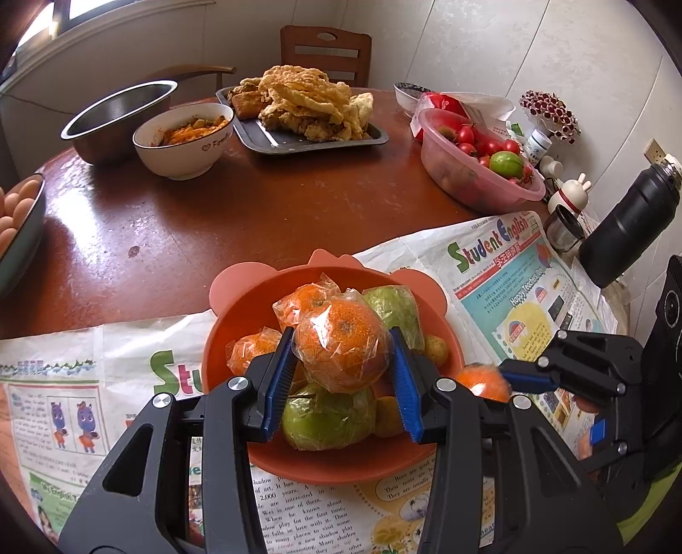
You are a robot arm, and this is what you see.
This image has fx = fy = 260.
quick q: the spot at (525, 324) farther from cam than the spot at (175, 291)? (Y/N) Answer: Y
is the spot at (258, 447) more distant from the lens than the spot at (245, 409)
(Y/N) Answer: Y
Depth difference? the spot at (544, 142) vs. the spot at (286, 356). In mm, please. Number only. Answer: 282
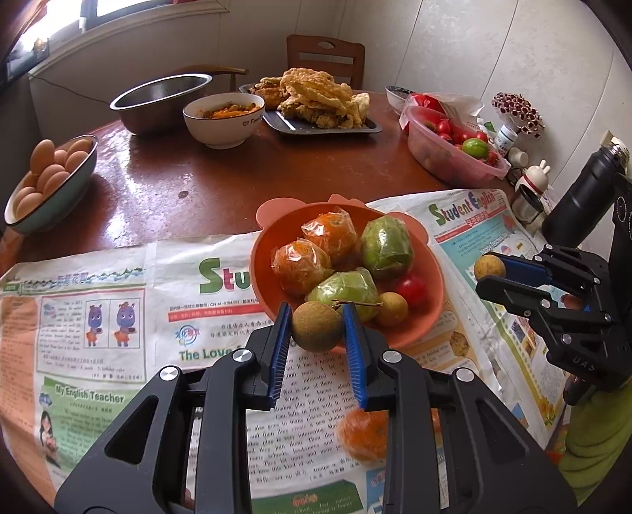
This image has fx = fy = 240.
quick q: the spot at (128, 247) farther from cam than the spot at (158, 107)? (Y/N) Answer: N
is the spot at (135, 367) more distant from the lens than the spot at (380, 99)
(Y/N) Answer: N
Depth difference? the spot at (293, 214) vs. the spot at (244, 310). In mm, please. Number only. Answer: 33
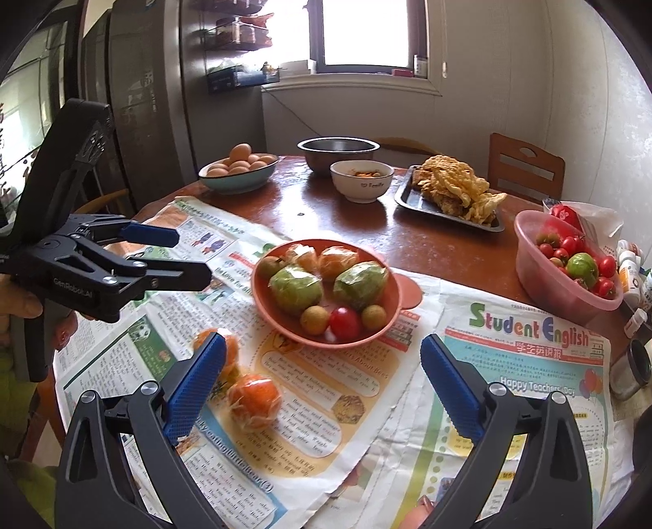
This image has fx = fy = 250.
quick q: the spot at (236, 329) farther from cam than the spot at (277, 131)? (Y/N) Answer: N
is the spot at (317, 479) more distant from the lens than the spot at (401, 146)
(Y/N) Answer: N
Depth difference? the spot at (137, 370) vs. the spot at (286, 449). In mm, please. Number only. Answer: 39
